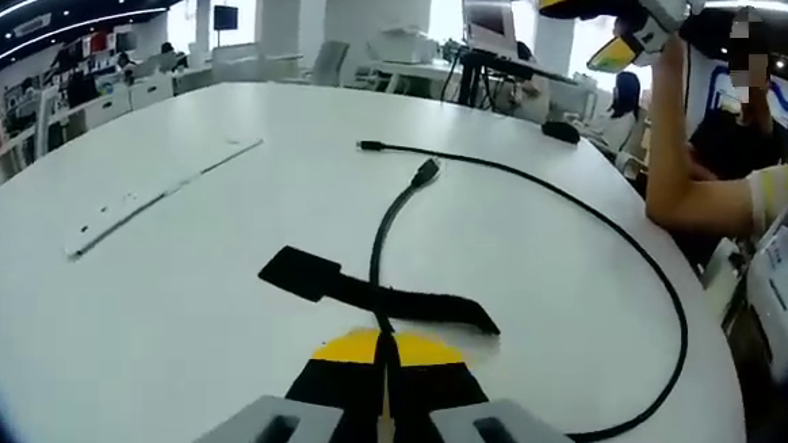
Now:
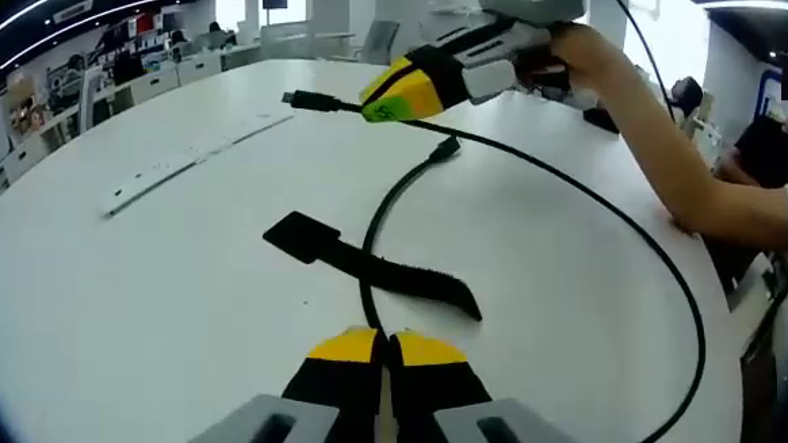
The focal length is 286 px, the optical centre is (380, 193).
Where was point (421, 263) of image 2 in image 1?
[430, 288]
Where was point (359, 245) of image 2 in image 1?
[365, 278]
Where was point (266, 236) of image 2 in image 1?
[261, 275]
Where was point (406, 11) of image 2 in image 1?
[355, 31]
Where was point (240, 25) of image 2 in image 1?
[191, 46]
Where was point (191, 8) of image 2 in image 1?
[143, 28]
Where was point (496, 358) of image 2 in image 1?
[519, 366]
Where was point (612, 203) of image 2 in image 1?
[585, 211]
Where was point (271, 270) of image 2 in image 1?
[277, 312]
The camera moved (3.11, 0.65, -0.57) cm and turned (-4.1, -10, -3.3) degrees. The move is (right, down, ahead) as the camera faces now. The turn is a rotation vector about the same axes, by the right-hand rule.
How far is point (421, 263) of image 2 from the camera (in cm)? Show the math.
Same point in image 1: (430, 288)
Lens distortion: small
Corrected for the turn = (430, 288) rotated by (4.1, 10, 3.3) degrees = (477, 274)
Shift in x = 477 - 421 = 56 px
Pixels from centre = 477 - 380 = 97 px
Depth = (focal length × move right - pixels from centre × move ahead) / shift = (286 × 3.11 - 97 × (-0.57)) / 56 = (889.46 - (-55.29)) / 56 = 944.75 / 56 = 16.9 cm
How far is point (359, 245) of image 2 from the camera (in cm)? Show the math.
Same point in image 1: (365, 278)
Lens distortion: small
Corrected for the turn = (365, 278) rotated by (4.1, 10, 3.3) degrees = (411, 257)
Shift in x = 411 - 359 = 52 px
Pixels from centre = 411 - 380 = 31 px
Depth = (focal length × move right - pixels from centre × move ahead) / shift = (286 × 3.11 - 31 × (-0.57)) / 52 = (889.46 - (-17.67)) / 52 = 907.13 / 52 = 17.4 cm
